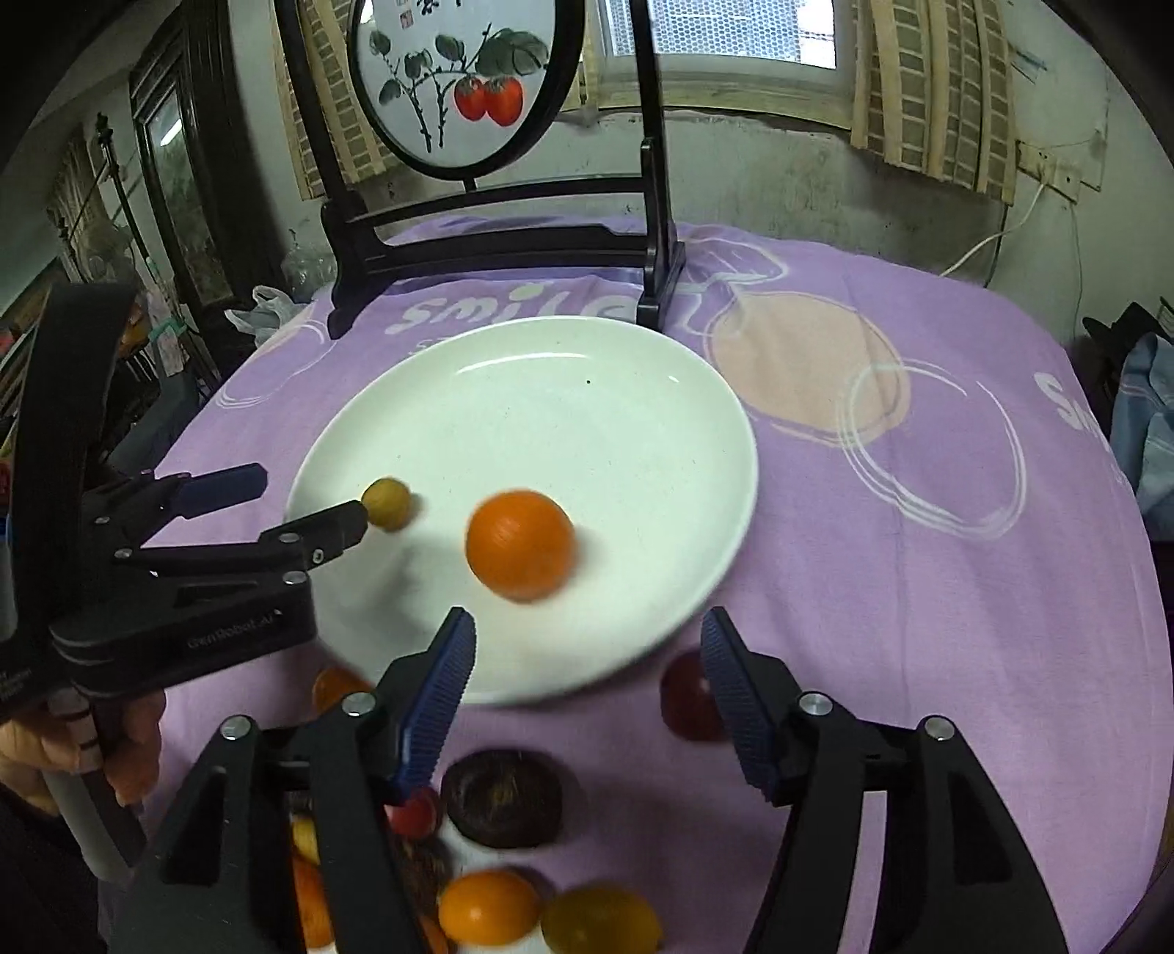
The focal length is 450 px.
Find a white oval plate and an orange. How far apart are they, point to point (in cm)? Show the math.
White oval plate: pixel (605, 415), depth ≈ 26.7 cm
Orange: pixel (519, 538), depth ≈ 17.3 cm
Difference across the image ≈ 7.5 cm
Depth difference = 26.7 − 17.3 = 9.4 cm
Total distance = √(difference across the image² + depth difference²) = √(7.5² + 9.4²) = 12.0 cm
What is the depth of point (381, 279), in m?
0.428
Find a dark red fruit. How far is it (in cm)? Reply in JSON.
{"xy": [690, 713], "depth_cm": 14.7}
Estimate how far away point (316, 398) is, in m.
0.329
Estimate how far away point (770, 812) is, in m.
0.134
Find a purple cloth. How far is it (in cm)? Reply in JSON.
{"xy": [947, 548], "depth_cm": 18.0}
